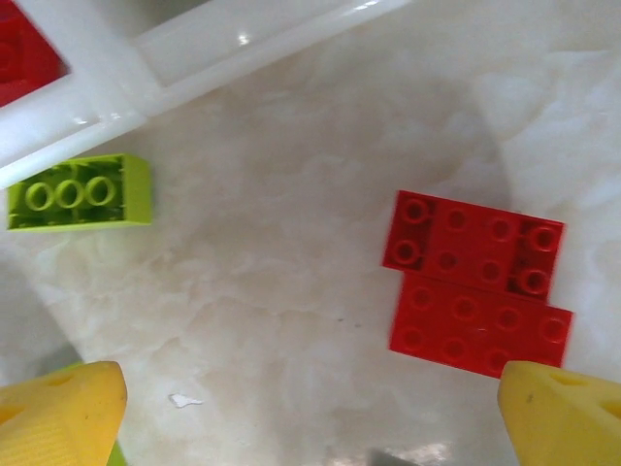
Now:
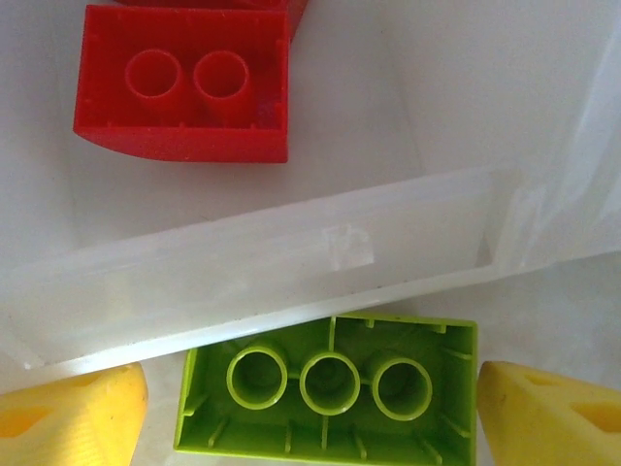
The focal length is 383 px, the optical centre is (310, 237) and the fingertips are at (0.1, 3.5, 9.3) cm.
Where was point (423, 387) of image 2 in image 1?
[110, 189]
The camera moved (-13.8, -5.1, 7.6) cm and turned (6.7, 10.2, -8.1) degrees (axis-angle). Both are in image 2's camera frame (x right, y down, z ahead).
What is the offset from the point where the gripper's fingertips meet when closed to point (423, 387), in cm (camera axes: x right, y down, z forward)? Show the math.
In image 1: (110, 189)
Lens distortion: small
Corrected for the turn = (110, 189) rotated by (-6.7, -10.2, 8.1) degrees = (24, 195)
Parallax in x = 24 − 423 = -399 px
Pixels from centre = 24 − 310 = -286 px
Depth = (focal length × move right − pixels from centre × move ahead) ÷ parallax = (383 × (-13.8) − (-286) × 7.6) ÷ (-399) = (-5285.4 − (-2173.6)) ÷ (-399) = -3111.8 ÷ (-399) = 7.8 cm
Right of the camera = (x − centre x) × depth ÷ focal length = (423 − 310) × 7.8 ÷ 383 = 2.3 cm
Down from the camera = (y − centre y) × depth ÷ focal length = (387 − 237) × 7.8 ÷ 383 = 3.1 cm
Offset = (right, down, depth) − fingertips = (2.3, 3.1, 7.8) − (0.1, 3.5, 9.3) = (2.2, -0.4, -1.5) cm
Between the fingers? maybe
